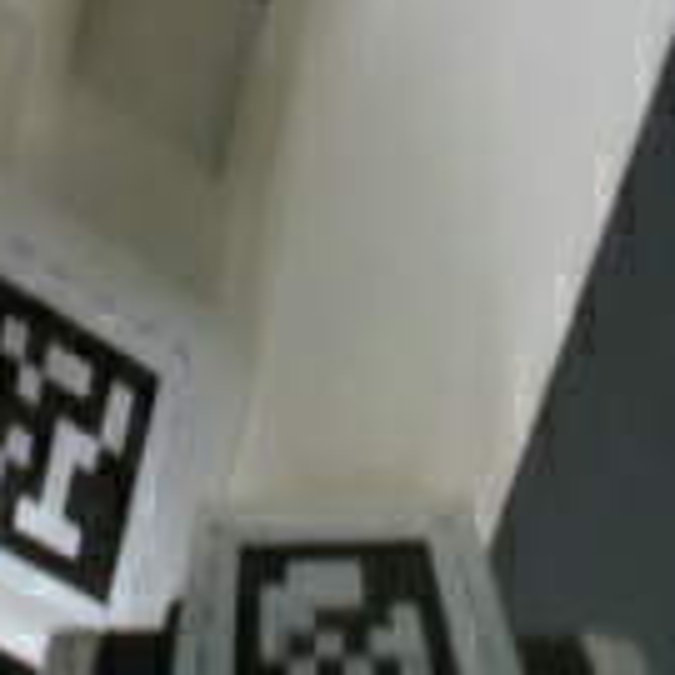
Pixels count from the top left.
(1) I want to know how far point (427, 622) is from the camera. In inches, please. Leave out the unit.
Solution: 2.8
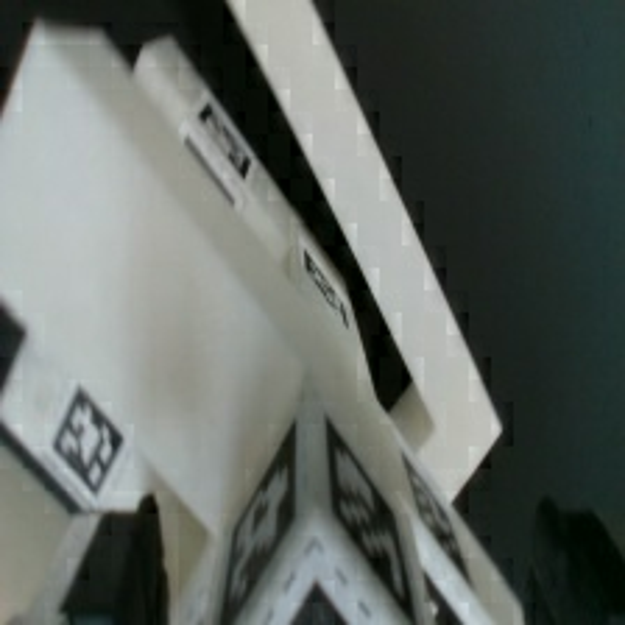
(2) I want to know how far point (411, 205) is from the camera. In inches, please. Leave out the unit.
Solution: 7.6
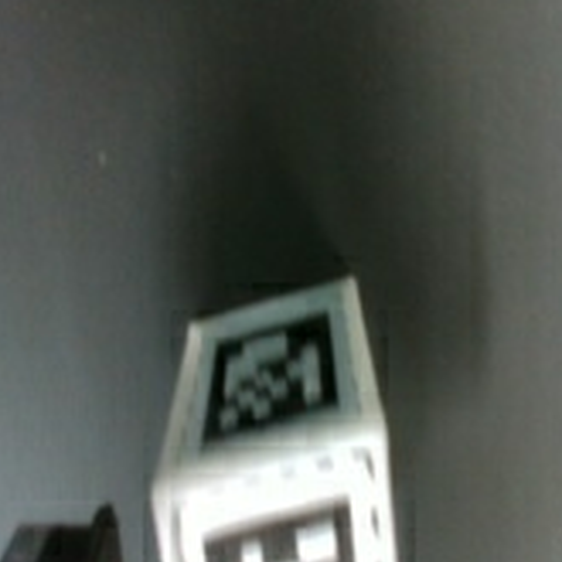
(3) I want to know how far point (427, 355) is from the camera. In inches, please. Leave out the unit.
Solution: 4.0
